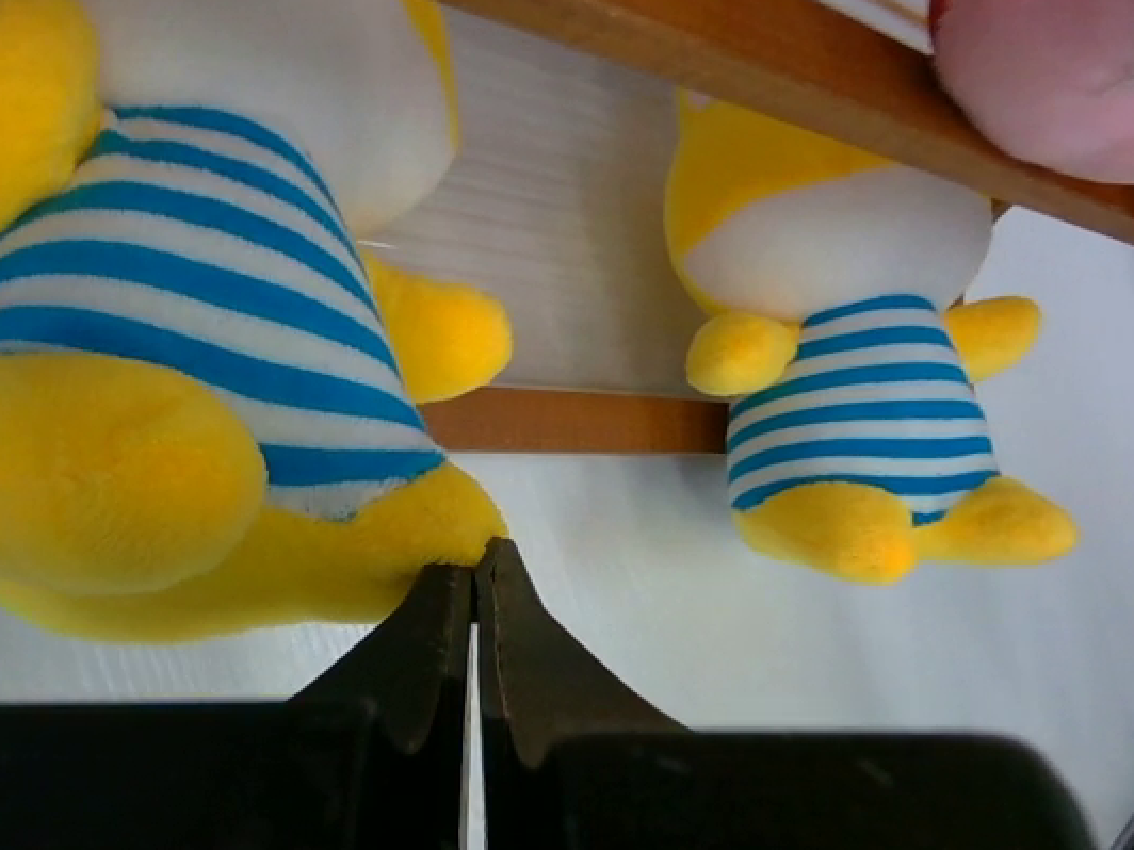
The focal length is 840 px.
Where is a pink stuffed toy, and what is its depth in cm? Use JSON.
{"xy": [1034, 22], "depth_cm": 12.4}
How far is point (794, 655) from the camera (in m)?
0.352
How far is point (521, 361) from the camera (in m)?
0.286
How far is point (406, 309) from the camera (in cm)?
17.9
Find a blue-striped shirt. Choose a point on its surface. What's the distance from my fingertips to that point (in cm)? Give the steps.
Where the fingertips would meet: pixel (474, 562), depth ≈ 14.9 cm
Blue-striped shirt: pixel (872, 405), depth ≈ 25.8 cm
Ahead = object depth - fingertip depth = 25.8 - 14.9 = 10.9 cm
Right of the fingertips ≈ 12.5 cm
Down from the fingertips ≈ -3.5 cm
Total distance = √(ahead² + right² + down²) = √(10.9² + 12.5² + (-3.5)²) = 17.0 cm
